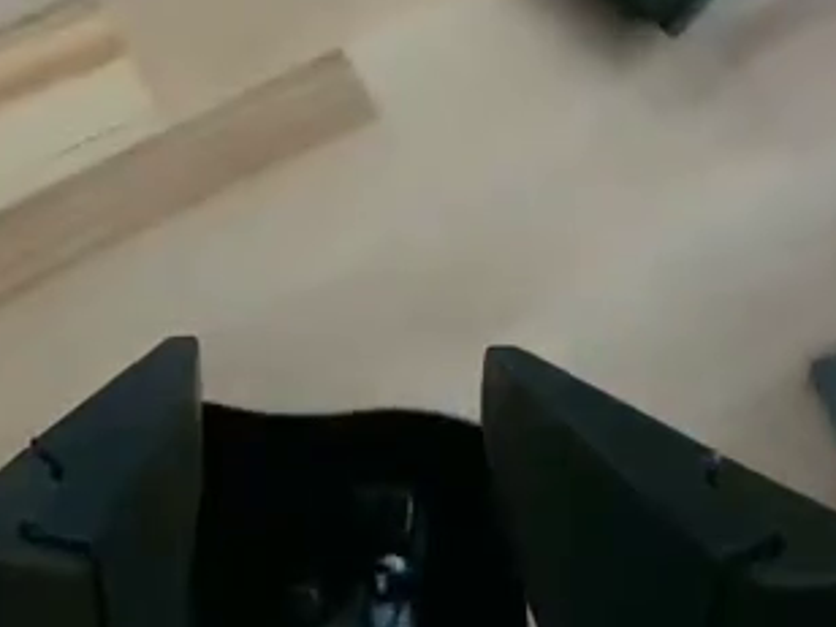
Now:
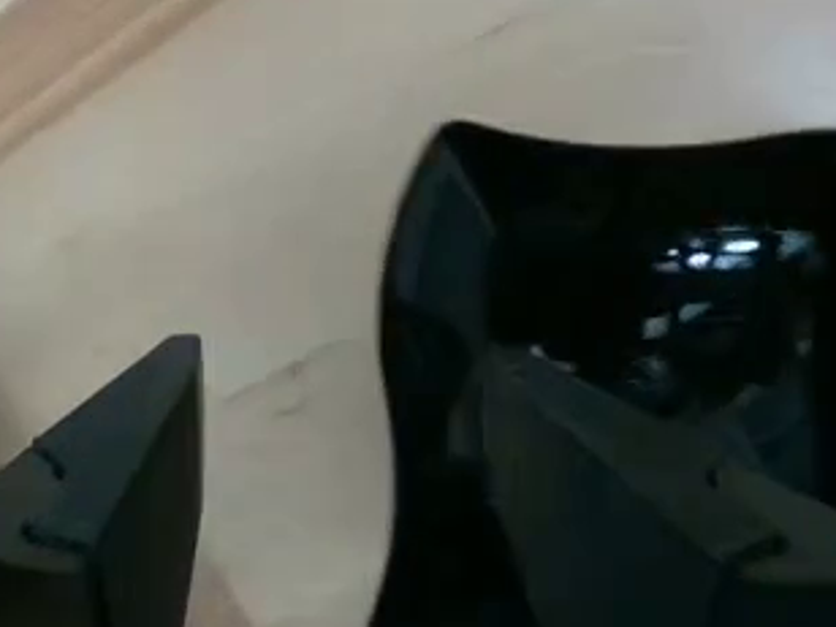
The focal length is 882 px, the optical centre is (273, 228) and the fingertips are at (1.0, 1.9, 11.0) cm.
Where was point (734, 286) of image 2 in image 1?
[369, 528]
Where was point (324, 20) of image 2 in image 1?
[83, 324]
